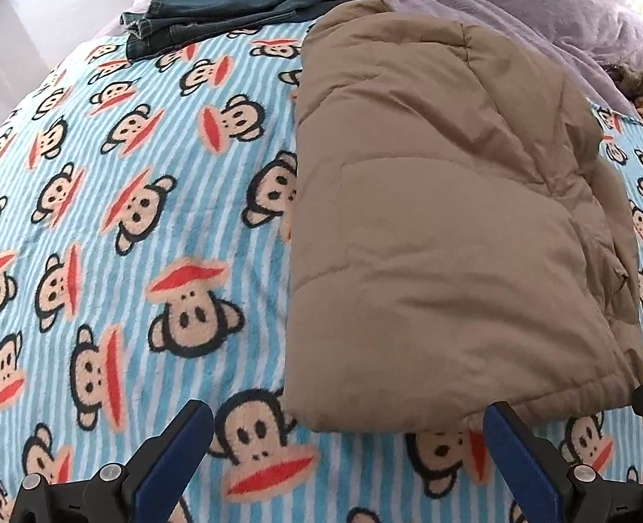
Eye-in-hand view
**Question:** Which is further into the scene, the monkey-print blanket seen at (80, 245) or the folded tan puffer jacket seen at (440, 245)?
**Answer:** The monkey-print blanket.

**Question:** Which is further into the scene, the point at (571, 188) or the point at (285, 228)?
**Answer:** The point at (285, 228).

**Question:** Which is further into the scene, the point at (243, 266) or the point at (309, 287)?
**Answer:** The point at (243, 266).

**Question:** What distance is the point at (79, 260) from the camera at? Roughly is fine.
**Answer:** 24 centimetres.

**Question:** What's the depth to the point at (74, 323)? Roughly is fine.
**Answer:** 22 centimetres.

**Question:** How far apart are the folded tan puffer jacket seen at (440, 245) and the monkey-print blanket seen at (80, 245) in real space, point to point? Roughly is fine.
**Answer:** 30 centimetres.

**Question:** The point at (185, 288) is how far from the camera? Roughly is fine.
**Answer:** 23 centimetres.

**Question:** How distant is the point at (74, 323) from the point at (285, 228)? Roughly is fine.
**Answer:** 20 centimetres.

